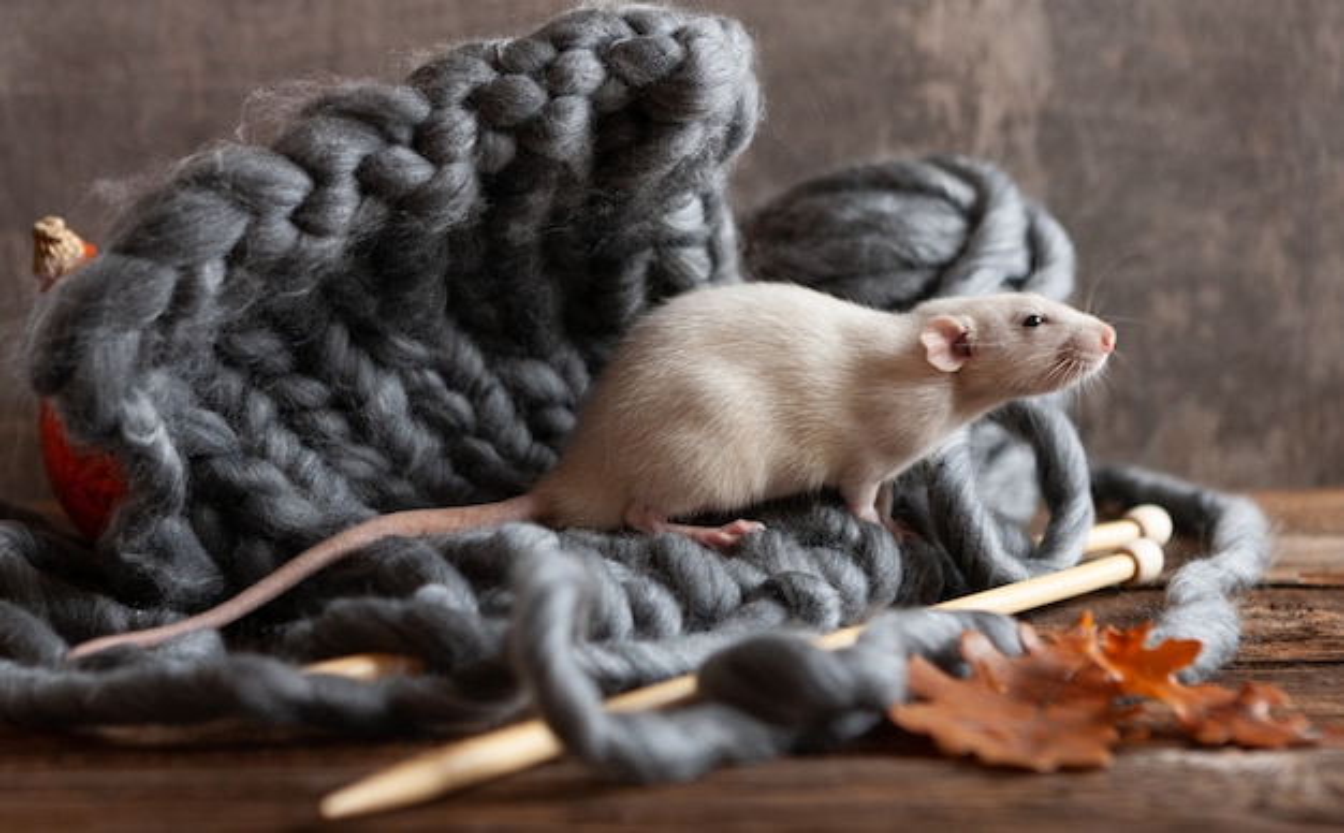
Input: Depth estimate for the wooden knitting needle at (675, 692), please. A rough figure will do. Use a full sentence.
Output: The range from the camera to the wooden knitting needle at (675, 692) is 0.67 m.
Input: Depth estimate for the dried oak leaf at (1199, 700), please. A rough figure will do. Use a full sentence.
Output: The range from the camera to the dried oak leaf at (1199, 700) is 0.69 m.
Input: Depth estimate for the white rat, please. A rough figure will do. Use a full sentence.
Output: The range from the camera to the white rat is 0.81 m.
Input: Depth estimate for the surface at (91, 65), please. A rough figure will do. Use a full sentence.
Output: The range from the camera to the surface at (91, 65) is 1.06 m.
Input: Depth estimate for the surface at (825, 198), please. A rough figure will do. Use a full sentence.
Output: The range from the camera to the surface at (825, 198) is 0.98 m.
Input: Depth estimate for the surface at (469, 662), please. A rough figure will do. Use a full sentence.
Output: The range from the camera to the surface at (469, 662) is 0.69 m.
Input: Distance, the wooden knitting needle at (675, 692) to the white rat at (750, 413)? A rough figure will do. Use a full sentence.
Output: In the real scene, the wooden knitting needle at (675, 692) and the white rat at (750, 413) are separated by 0.16 m, point to point.
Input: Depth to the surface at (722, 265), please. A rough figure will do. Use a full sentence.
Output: Relative to the camera, the surface at (722, 265) sits at a depth of 0.89 m.
